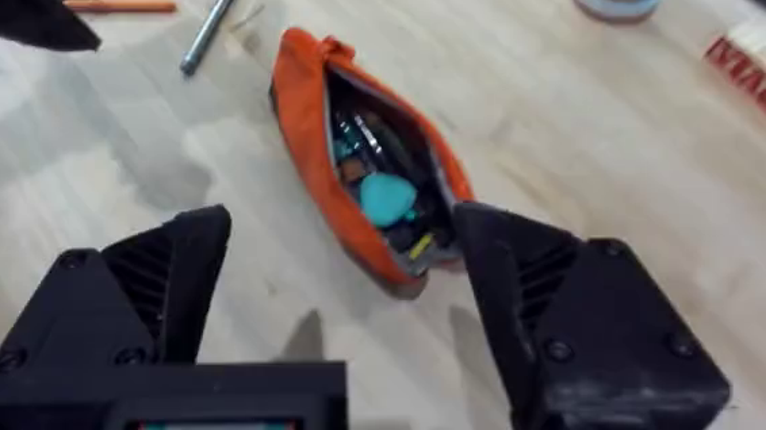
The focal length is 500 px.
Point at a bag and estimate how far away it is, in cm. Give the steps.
Position in the image: (379, 168)
Endpoints: (285, 31), (439, 262)
Span in the image = sqrt((439 - 285)**2 + (262 - 31)**2) = 278 px
True span ~ 21.8 cm
Distance = focal length * true span / span in the image = 500 * 21.8 / 278 = 39.2 cm
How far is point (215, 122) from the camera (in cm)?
45.2
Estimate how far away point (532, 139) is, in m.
0.431
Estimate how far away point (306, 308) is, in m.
0.386
